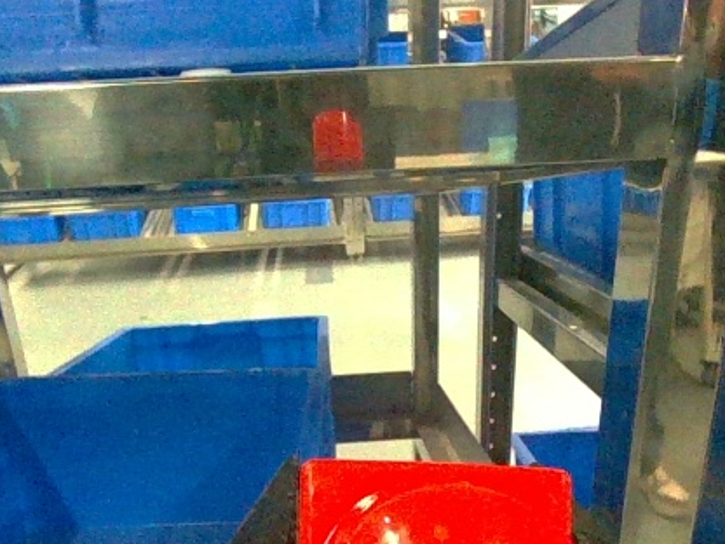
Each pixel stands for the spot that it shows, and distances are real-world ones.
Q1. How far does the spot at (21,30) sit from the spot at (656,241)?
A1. 28.8 cm

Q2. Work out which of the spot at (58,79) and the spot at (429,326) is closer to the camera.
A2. The spot at (58,79)

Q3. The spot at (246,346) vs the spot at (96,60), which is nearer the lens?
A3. The spot at (96,60)

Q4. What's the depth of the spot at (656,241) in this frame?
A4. 30.0 cm

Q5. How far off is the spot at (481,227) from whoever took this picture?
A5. 102.3 cm

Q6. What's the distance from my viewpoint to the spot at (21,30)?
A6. 30.9 cm

